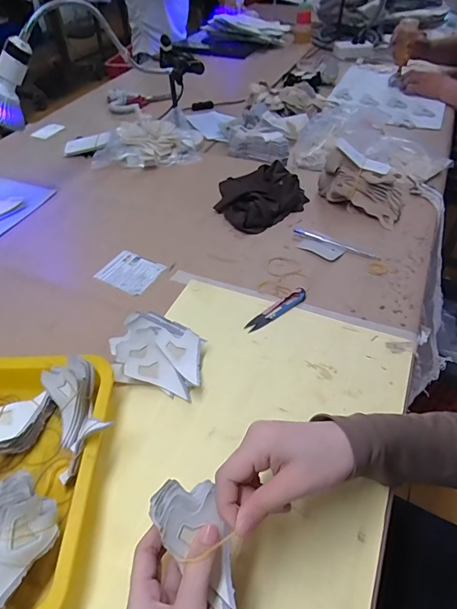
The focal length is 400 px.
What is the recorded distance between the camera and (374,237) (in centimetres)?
65.8

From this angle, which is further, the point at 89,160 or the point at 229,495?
the point at 89,160

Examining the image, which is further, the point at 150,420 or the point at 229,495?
the point at 150,420

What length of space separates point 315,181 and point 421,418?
0.505 m

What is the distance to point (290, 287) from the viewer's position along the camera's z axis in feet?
1.869

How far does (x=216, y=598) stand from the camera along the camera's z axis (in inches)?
11.16

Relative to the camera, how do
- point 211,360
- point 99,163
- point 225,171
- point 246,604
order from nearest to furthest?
point 246,604
point 211,360
point 225,171
point 99,163

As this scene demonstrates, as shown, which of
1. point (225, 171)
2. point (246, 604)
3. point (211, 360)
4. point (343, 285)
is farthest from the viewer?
point (225, 171)

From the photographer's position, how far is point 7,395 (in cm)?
46.5

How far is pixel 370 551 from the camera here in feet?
1.146

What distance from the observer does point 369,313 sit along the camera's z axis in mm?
539

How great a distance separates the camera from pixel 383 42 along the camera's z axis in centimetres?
154.0

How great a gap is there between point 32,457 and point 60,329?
0.583ft

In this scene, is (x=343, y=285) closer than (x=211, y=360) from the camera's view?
No

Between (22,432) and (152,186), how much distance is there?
51.4 cm

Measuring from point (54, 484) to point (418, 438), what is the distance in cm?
34.0

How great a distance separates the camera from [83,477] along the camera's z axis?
0.368 meters

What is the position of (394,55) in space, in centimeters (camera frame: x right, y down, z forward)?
(52.3, -78.7, 127.6)

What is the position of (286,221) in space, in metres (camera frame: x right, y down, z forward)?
(0.099, -0.142, 0.688)

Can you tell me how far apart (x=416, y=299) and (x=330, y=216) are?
8.91 inches

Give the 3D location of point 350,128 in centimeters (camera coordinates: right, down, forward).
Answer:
(26.0, -37.5, 86.2)

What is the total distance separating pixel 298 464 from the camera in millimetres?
301

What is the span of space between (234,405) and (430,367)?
0.466 m
